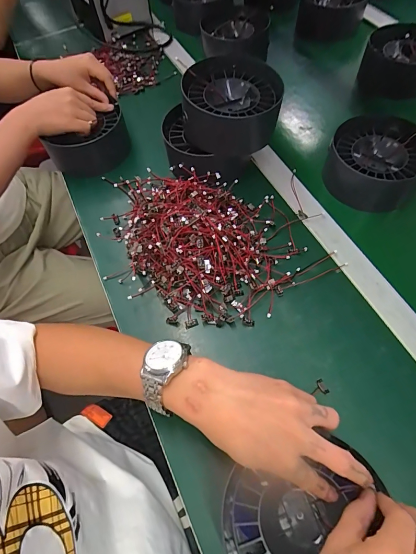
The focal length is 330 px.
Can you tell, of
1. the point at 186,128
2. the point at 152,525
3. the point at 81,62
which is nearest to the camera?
the point at 152,525

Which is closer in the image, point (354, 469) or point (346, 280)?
point (354, 469)

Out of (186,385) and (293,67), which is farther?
(293,67)

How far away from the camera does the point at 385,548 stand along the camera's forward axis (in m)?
0.21

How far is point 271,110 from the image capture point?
0.44m

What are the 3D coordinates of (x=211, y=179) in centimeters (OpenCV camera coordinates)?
(0.6, -15.0, 51.3)

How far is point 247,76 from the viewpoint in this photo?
1.673ft

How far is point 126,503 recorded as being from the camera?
38.2 centimetres

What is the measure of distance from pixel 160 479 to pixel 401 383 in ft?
1.12

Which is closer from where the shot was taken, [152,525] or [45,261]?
[152,525]

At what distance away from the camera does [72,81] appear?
1.860 ft

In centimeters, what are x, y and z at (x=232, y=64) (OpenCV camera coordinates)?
(3.7, -32.1, 50.4)

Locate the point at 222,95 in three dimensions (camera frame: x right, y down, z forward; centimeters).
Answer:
(2.2, -27.5, 50.8)

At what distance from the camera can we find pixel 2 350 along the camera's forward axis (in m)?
0.31

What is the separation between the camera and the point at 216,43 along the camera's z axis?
2.453 feet

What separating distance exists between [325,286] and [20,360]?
0.36 meters

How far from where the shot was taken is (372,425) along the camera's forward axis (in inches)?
14.17

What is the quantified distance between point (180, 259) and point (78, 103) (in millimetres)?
323

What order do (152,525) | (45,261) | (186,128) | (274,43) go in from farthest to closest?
(274,43) > (45,261) > (186,128) > (152,525)

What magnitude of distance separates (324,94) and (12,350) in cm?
80.4

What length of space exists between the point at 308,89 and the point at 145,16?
0.49 m

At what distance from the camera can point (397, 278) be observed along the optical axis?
58.6 cm

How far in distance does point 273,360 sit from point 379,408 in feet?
0.41
